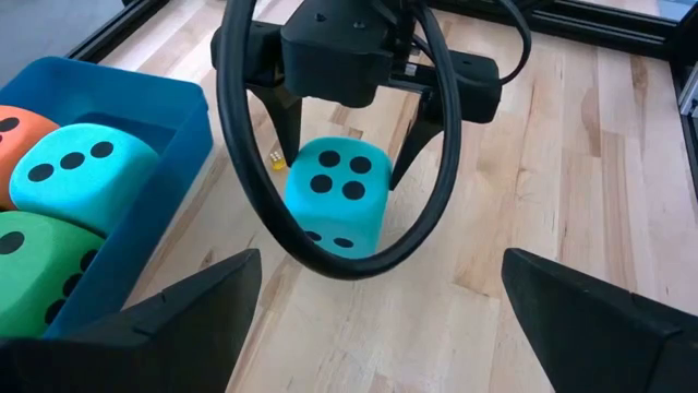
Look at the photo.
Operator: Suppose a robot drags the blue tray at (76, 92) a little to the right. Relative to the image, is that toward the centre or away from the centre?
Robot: toward the centre
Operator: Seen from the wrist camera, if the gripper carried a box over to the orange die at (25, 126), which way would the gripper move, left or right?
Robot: left
